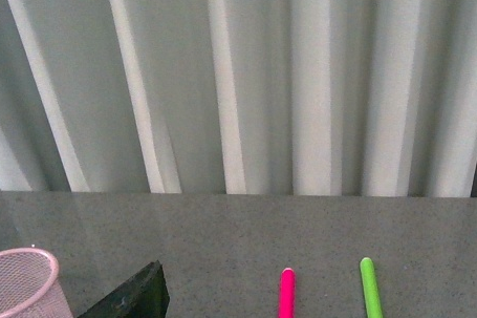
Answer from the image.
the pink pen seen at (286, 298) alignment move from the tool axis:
20 mm left, 262 mm down
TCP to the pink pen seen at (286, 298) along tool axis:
249 mm
